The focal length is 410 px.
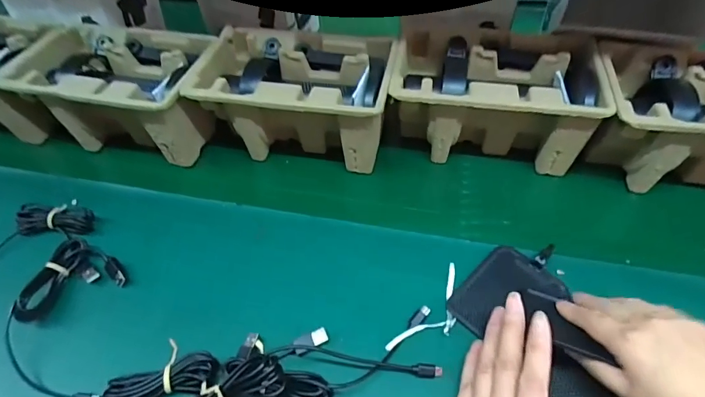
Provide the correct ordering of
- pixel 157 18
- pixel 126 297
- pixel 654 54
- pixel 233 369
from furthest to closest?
pixel 157 18
pixel 654 54
pixel 126 297
pixel 233 369

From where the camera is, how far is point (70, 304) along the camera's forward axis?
406 mm

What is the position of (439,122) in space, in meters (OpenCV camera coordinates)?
(0.099, -0.086, 0.463)

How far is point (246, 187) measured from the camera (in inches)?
21.94

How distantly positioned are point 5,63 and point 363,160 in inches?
18.68

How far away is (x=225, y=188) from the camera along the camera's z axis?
553 millimetres

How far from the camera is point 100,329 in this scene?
39.7 centimetres

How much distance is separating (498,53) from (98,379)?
1.792 feet

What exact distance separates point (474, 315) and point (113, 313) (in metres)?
0.35

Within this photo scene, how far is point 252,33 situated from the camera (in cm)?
52.1

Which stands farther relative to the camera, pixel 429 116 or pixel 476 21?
pixel 476 21

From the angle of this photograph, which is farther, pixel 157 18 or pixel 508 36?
pixel 157 18

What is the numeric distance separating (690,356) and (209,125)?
1.723 ft

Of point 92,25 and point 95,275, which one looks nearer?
point 95,275

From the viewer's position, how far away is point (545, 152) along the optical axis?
46.8 centimetres

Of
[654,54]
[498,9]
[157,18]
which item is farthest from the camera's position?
[157,18]

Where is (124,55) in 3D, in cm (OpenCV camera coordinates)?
(-29.0, -18.2, 52.0)

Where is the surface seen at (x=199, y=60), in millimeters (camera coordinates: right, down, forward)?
(-182, -164, 487)

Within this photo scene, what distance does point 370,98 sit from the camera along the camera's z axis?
0.45 m

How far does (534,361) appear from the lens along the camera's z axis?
28.7 centimetres

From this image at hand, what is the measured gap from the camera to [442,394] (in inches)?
13.18

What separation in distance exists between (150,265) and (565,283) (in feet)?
1.37

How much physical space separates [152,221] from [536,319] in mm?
383
